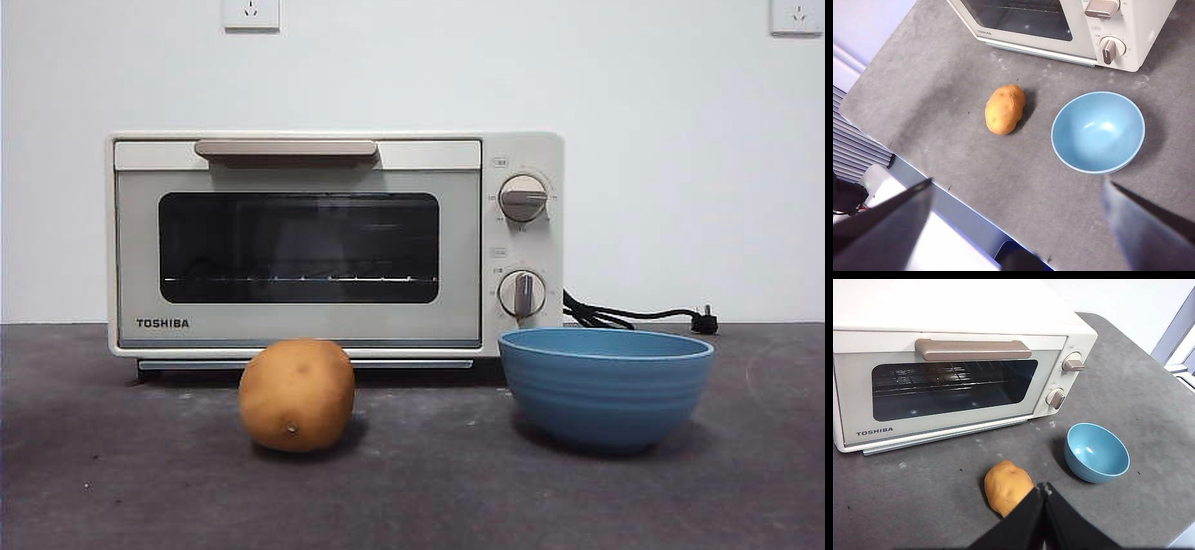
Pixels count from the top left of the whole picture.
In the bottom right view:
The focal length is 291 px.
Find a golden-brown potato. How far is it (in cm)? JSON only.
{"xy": [1007, 487], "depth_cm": 39.4}
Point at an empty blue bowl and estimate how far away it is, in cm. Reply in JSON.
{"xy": [1096, 453], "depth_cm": 56.1}
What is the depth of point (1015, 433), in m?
0.551
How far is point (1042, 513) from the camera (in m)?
0.108
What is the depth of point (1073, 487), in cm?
50.6
